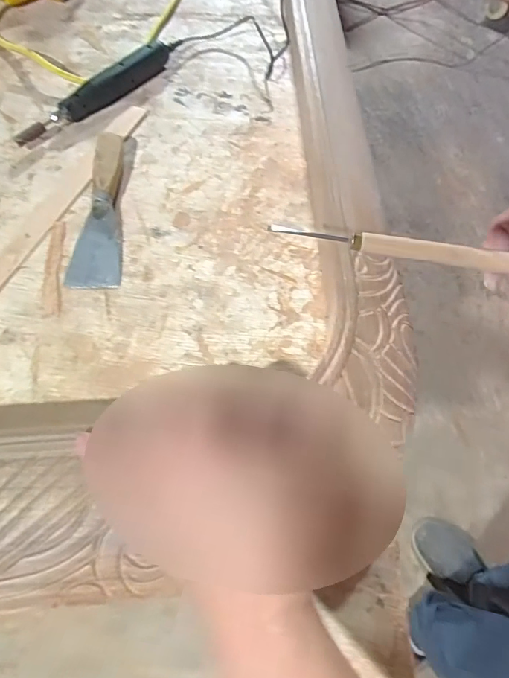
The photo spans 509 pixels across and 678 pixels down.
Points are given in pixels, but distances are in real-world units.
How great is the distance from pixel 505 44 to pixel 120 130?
2407mm

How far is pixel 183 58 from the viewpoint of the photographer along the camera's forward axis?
1.741ft

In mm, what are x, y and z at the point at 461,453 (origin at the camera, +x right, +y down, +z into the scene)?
(543, 294, 1188)

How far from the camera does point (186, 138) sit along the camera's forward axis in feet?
1.551

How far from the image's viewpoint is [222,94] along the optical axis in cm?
50.5

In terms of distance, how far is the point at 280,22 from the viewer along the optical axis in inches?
22.26

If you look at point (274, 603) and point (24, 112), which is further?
point (24, 112)

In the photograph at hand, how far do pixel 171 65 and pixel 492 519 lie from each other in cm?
119.5

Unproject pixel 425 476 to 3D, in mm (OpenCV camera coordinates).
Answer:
(428, 338, 1146)

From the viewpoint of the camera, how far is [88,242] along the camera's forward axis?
0.410 metres

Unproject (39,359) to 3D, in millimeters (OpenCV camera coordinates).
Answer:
(-167, 14, 369)

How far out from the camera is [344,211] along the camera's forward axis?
1.270ft

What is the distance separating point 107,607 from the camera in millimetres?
302

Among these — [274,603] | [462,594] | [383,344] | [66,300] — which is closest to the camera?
[274,603]

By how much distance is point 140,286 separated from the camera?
1.297ft

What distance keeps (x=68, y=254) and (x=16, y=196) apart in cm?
9.0

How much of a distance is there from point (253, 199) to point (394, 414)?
0.800ft

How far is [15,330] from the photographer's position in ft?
1.242

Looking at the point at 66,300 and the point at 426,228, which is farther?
the point at 426,228

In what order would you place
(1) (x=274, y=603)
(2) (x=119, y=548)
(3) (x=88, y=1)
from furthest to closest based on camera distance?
(3) (x=88, y=1)
(2) (x=119, y=548)
(1) (x=274, y=603)

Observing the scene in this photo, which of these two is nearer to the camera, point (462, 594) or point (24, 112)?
point (24, 112)

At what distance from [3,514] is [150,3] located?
630mm

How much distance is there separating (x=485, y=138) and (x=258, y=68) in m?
1.651
